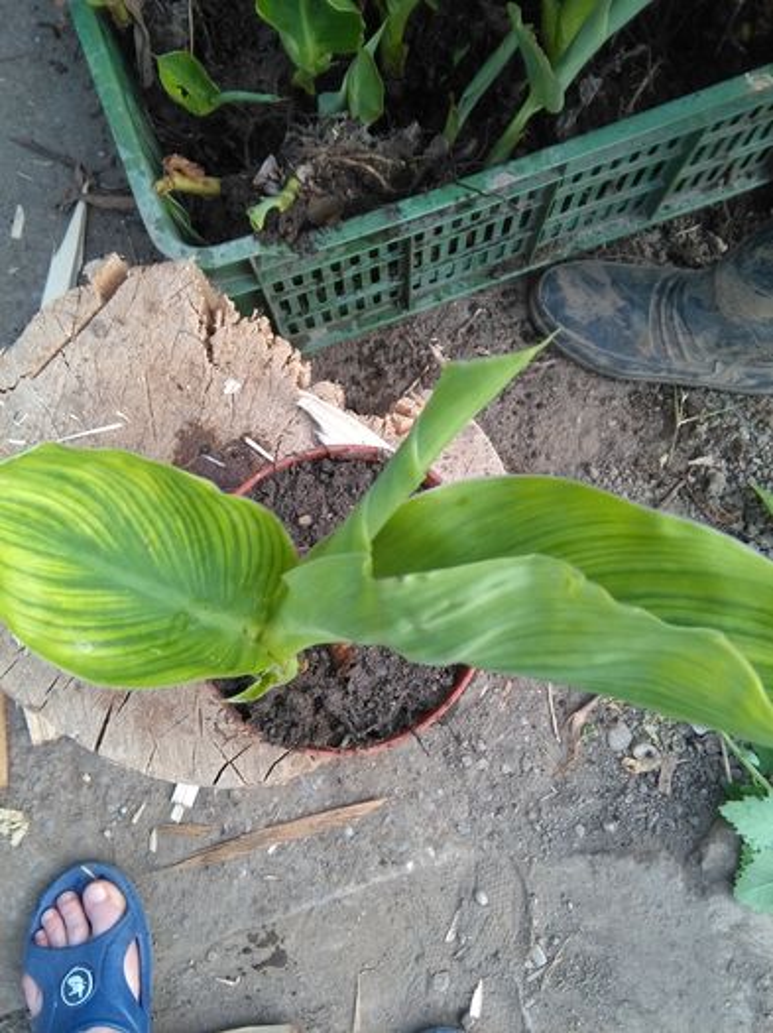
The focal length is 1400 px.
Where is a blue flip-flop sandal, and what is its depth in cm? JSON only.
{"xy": [91, 965], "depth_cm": 117.2}
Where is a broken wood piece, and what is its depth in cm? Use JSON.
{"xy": [280, 835], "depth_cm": 116.8}
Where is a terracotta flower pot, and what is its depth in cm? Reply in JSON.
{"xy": [461, 673], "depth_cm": 92.8}
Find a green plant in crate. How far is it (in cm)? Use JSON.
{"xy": [201, 85], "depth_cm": 93.4}
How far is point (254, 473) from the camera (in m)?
0.913
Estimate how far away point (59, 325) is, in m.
0.907
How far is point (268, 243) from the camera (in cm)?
93.9
